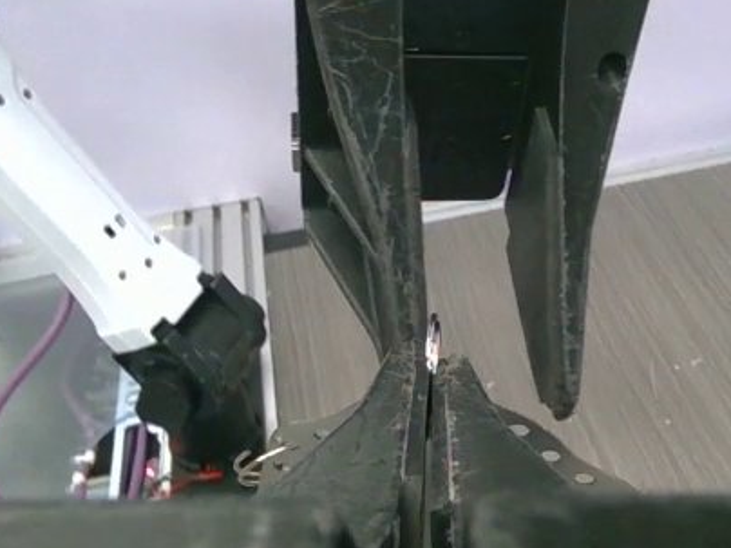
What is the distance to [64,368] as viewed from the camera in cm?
70.5

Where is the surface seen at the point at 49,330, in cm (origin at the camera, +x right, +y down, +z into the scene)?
(-27.9, 5.0, 73.0)

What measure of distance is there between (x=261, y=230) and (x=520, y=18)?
640 millimetres

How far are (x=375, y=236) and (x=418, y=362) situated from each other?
50 mm

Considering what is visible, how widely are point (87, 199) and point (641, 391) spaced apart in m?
0.42

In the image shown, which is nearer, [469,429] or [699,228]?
[469,429]

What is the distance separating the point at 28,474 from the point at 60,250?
236 millimetres

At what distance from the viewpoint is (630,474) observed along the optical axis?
53.8cm

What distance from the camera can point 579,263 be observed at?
176 millimetres

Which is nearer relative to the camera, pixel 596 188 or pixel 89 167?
pixel 596 188

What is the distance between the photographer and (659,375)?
1.962 feet

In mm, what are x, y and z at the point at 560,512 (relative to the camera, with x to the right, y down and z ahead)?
(9, 11, 34)

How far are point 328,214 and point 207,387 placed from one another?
31.0 centimetres

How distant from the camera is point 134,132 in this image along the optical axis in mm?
788

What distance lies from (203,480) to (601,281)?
374 millimetres

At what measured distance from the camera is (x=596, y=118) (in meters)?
0.17

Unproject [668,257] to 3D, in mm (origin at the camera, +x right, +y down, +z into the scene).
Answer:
(280, -15, 698)

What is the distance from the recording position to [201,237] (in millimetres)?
816

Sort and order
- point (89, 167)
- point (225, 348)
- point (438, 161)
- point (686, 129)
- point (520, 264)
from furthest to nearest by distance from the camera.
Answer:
1. point (686, 129)
2. point (225, 348)
3. point (89, 167)
4. point (438, 161)
5. point (520, 264)

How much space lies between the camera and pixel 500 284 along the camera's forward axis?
703 mm

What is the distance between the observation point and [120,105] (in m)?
0.77

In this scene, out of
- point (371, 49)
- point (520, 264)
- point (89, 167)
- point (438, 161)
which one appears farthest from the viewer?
point (89, 167)

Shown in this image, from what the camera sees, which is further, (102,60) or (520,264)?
(102,60)
